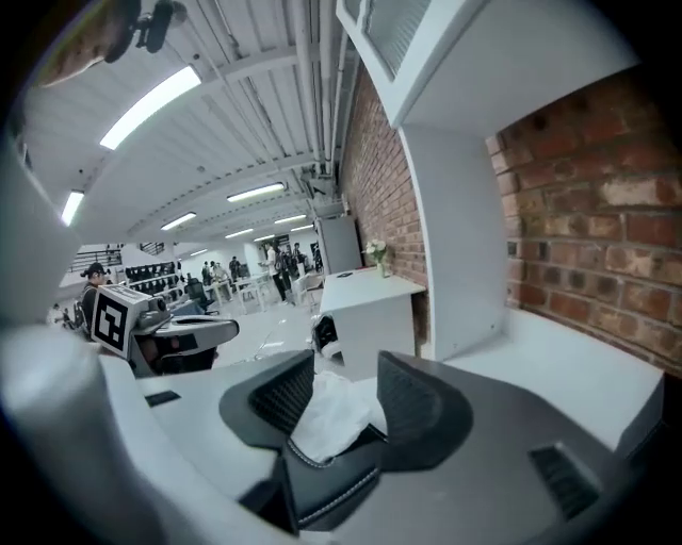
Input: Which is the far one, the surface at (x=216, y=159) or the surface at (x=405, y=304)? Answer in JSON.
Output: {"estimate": "surface at (x=216, y=159)"}
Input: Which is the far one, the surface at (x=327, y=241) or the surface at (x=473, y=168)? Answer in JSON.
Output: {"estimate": "surface at (x=327, y=241)"}
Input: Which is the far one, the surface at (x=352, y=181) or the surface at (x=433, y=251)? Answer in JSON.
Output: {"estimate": "surface at (x=352, y=181)"}
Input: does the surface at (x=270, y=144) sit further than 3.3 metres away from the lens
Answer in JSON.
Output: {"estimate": false}
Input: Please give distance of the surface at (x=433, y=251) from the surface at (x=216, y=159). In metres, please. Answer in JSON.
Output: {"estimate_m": 3.17}
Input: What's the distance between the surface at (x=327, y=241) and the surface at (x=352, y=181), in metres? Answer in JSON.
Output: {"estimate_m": 0.89}
